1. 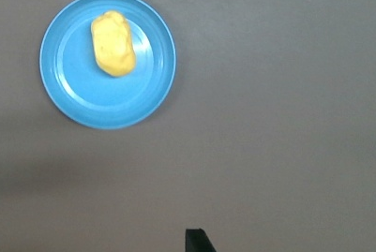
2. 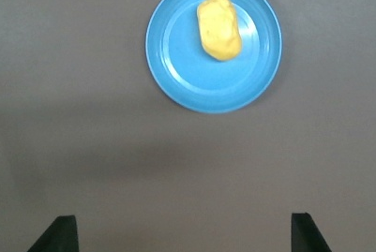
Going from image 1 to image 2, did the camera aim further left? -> yes
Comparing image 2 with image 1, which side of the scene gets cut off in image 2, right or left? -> right
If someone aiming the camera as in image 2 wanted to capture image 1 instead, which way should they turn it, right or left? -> right
